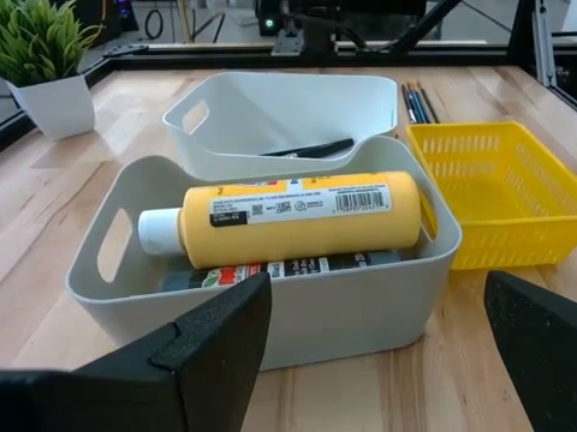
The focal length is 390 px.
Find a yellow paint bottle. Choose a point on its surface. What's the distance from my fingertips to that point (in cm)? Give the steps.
Where the fingertips would meet: at (380, 288), depth ≈ 11.0 cm
Yellow paint bottle: at (305, 215), depth ≈ 22.2 cm
Forward = object depth - fingertip depth = 22.2 - 11.0 = 11.2 cm
Right of the fingertips ≈ -3.2 cm
Down from the fingertips ≈ -2.2 cm
Distance = √(forward² + right² + down²) = √(11.2² + (-3.2)² + (-2.2)²) = 11.9 cm
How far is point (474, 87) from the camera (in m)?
0.619
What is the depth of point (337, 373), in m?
0.229
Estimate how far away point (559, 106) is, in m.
0.557
